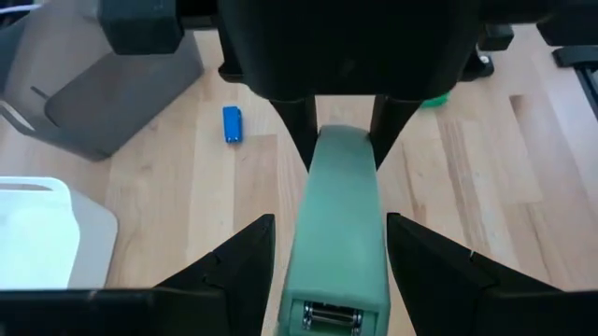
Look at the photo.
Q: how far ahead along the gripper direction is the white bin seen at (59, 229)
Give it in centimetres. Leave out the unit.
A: 17.4
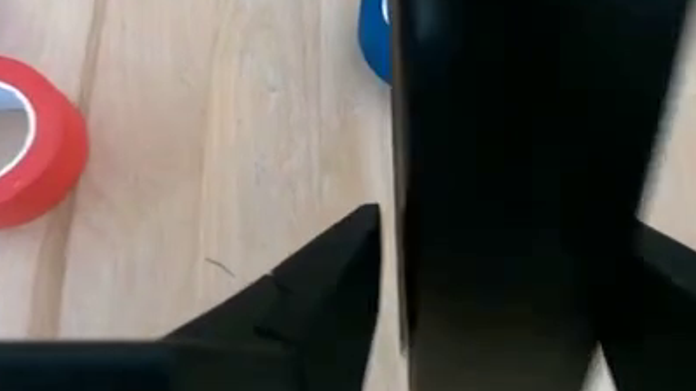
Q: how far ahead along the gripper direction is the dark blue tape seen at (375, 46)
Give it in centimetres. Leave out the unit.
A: 14.3
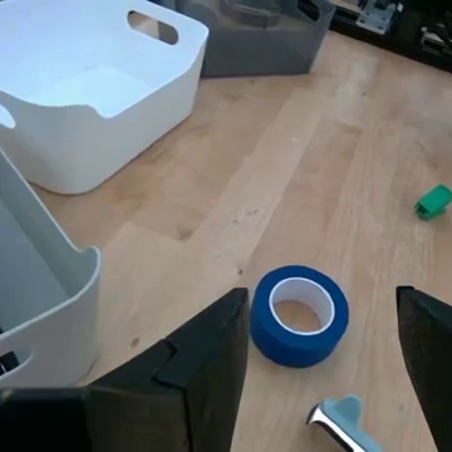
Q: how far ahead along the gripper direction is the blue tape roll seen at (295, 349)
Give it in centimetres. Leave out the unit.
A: 9.8
